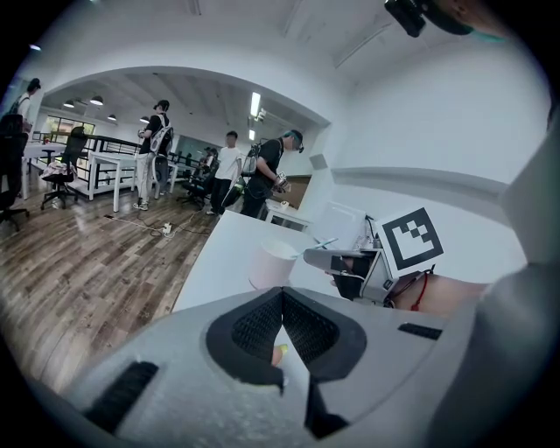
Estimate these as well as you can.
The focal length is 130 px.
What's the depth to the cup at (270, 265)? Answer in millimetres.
It's roughly 237 millimetres from the lens.
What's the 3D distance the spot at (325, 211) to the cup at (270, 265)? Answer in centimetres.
Somewhere around 62.2 centimetres.
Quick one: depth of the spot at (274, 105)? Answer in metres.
Roughly 2.987 metres from the viewpoint.
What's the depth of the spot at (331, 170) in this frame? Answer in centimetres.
About 162.2 centimetres.
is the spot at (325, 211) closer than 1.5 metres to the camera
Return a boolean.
True
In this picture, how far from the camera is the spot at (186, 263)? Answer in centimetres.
I'd say 111.7 centimetres.
